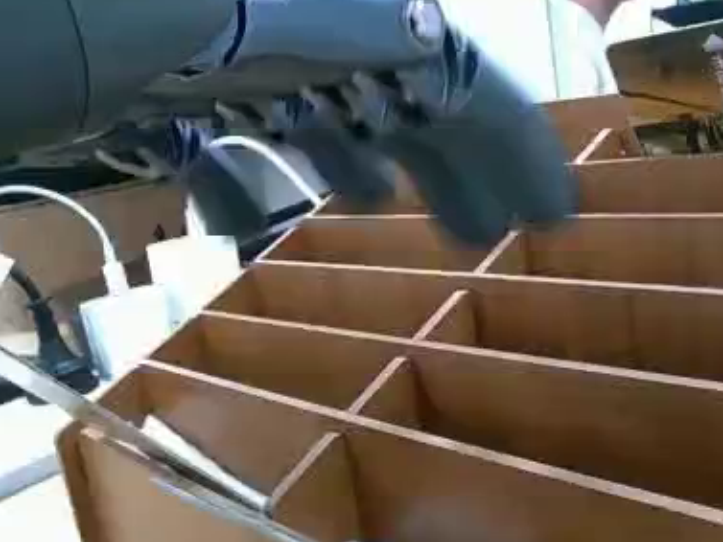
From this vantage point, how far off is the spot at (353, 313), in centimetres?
roughly 22.5 cm
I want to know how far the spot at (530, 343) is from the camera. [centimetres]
roughly 18.3 cm
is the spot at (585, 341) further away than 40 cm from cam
no
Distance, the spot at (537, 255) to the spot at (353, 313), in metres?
roughly 0.053 m
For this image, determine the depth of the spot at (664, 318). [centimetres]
roughly 15.7 cm
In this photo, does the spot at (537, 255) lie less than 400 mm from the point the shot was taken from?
yes
